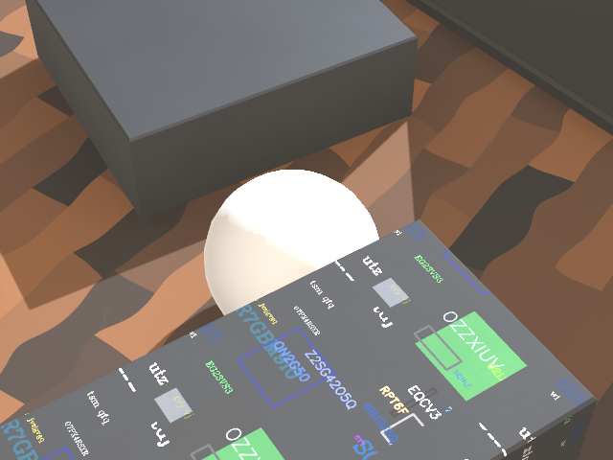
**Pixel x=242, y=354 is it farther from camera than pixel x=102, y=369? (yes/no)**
no

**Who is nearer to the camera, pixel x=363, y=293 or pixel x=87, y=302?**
Pixel x=363, y=293 is nearer the lens.

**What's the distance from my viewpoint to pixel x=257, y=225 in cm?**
Pixel x=257, y=225 sits about 33.4 centimetres away.

